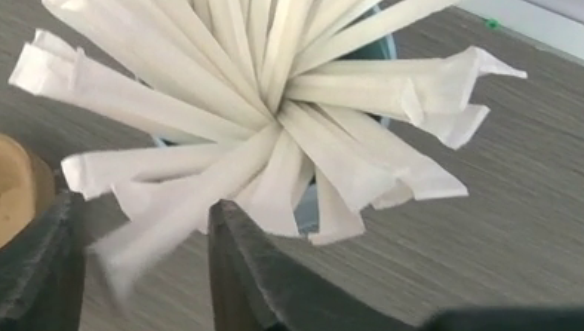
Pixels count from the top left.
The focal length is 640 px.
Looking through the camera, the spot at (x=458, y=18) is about 429 millimetres away.
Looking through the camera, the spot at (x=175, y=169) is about 204 millimetres away.
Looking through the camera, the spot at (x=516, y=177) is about 409 millimetres away.
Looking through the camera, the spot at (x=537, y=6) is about 432 millimetres away.
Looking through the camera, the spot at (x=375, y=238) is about 402 millimetres away.
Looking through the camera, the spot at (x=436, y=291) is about 396 millimetres away.
